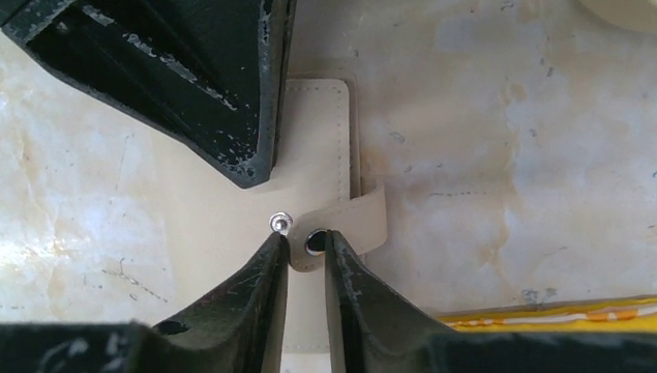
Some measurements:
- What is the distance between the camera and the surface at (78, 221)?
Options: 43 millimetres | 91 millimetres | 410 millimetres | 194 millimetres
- 194 millimetres
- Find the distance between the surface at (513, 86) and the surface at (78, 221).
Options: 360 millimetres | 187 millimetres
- 187 millimetres
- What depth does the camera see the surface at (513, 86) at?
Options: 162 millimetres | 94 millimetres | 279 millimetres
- 162 millimetres
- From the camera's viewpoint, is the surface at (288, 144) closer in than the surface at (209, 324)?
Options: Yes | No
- No
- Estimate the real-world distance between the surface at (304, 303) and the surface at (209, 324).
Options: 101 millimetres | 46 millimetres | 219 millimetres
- 101 millimetres
